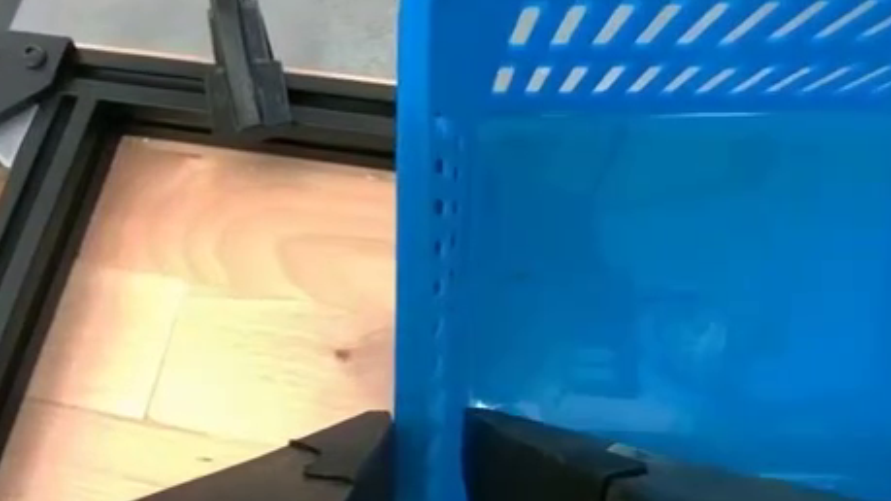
jaw alignment to the blue basket located at (x=688, y=164) = right 3.1 inches, up 1.6 inches
the blue basket located at (x=688, y=164) distance along gripper axis = 3.2 inches
